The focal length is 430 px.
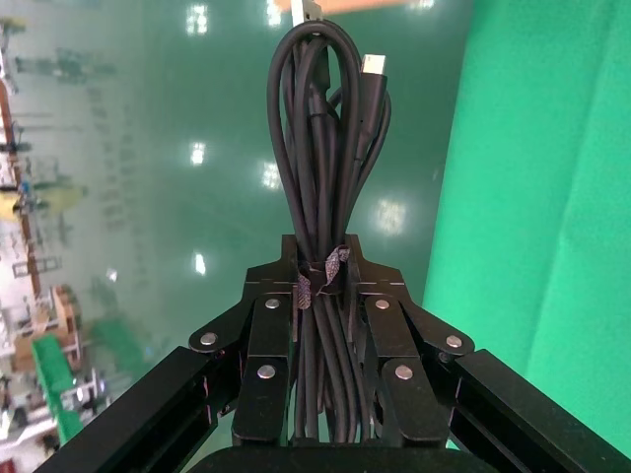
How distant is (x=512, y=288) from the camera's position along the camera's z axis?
0.41 meters

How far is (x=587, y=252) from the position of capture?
354mm

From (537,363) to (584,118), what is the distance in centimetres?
21.7

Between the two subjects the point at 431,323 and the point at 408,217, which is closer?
the point at 431,323

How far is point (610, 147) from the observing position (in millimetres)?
329

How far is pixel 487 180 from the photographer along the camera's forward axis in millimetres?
402

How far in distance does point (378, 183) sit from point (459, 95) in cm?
12.9

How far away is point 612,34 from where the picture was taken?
12.42 inches

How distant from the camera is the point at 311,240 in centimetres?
15.4

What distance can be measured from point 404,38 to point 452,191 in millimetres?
159

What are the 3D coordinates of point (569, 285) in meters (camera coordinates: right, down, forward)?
(0.214, 0.041, 0.369)

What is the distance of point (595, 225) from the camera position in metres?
0.35

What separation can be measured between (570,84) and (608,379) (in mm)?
242

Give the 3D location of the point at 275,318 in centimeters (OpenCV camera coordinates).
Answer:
(-1.1, 2.2, 11.4)

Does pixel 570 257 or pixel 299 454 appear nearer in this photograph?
pixel 299 454

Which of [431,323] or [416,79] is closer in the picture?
[431,323]

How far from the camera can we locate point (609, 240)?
34.1 cm
